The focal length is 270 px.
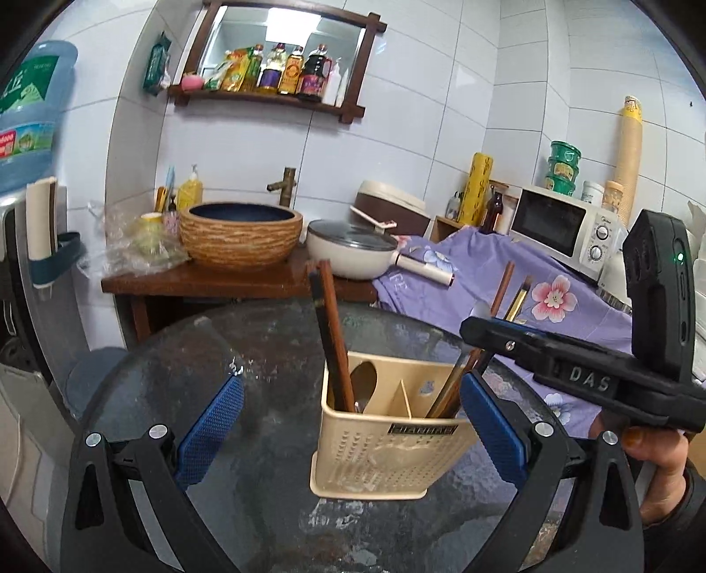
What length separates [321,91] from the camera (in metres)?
0.762

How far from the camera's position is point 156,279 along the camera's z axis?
22.12 inches

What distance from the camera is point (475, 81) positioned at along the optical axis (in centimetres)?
97.1

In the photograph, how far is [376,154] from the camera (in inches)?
41.15

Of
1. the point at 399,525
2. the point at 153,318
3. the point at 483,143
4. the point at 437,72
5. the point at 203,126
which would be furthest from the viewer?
the point at 483,143

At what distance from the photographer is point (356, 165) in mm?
1044

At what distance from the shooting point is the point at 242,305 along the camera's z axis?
560mm

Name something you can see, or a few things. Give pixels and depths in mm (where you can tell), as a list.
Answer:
- basin (241, 236): 615 mm
- wood-framed mirror (283, 49)
- round glass worktop (177, 353)
- wooden stand (199, 282): 597 mm
- microwave (565, 229): 728 mm

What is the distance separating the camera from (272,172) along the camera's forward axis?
3.108ft

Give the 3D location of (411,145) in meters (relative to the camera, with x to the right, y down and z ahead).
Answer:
(0.264, -0.686, 1.069)

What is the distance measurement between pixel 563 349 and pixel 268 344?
1.471ft

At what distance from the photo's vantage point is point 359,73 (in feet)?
2.676

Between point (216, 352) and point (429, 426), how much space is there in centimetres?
36.9

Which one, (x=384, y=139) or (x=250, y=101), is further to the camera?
(x=384, y=139)

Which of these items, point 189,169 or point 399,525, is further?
point 189,169

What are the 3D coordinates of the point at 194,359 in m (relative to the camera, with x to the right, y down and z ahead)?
(-0.256, 0.102, 0.377)

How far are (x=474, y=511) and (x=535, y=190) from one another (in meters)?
1.079

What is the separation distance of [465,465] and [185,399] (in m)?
0.395
